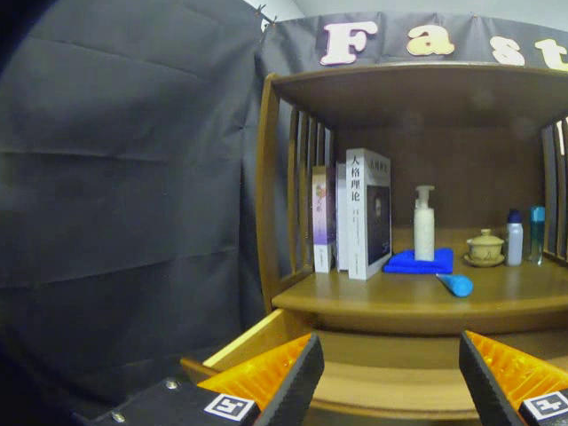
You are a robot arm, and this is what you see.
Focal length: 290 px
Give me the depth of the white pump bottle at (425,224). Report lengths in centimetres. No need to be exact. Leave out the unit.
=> 54
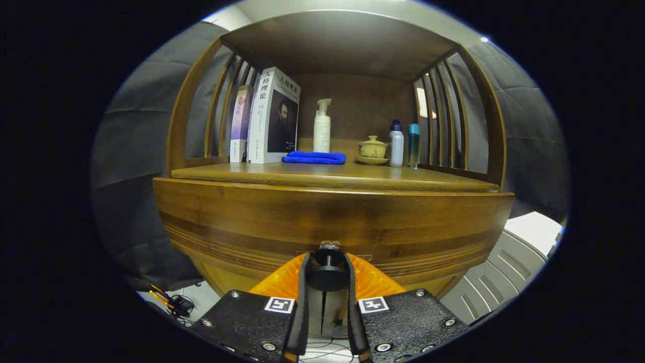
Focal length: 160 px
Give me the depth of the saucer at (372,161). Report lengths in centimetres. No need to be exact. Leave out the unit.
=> 38
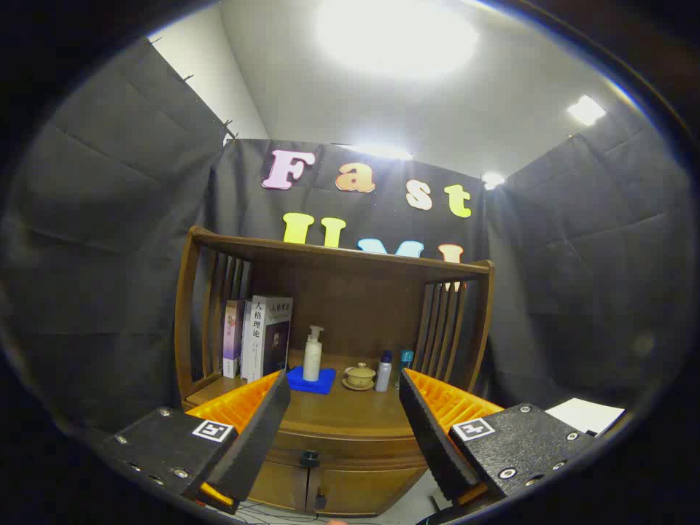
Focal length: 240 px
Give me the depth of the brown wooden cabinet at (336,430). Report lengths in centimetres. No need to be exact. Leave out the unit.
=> 34
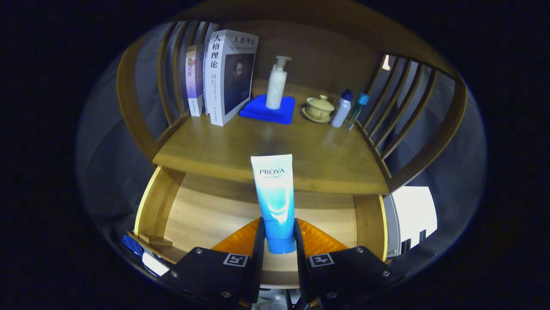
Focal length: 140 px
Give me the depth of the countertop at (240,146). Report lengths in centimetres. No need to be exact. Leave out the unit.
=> 27
